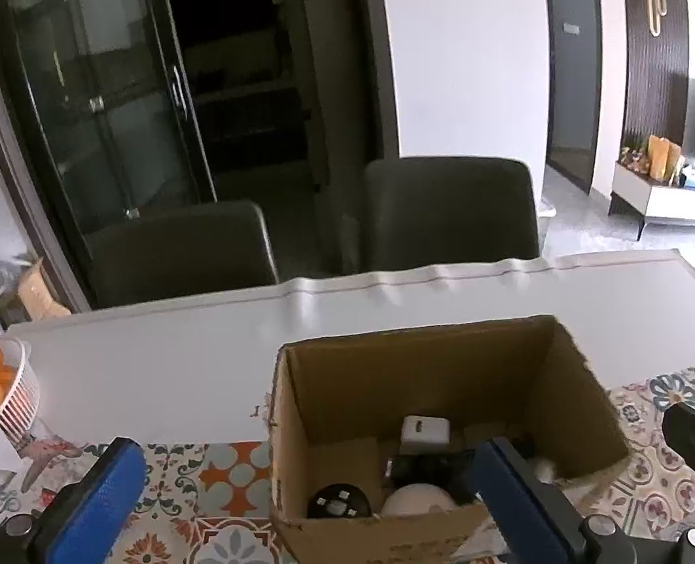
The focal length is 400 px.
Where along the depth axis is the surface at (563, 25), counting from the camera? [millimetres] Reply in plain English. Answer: In camera coordinates, the surface at (563, 25) has a depth of 2724 mm.
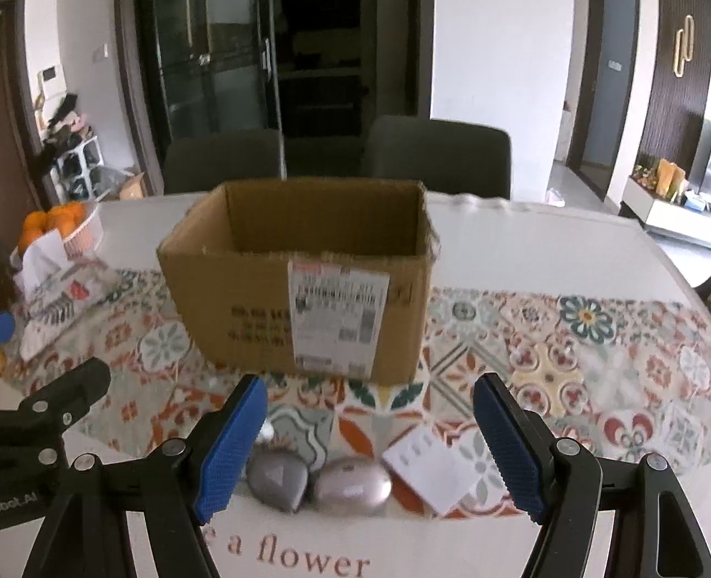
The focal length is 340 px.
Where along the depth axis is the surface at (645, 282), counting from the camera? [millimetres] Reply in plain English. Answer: In camera coordinates, the surface at (645, 282) has a depth of 437 mm.
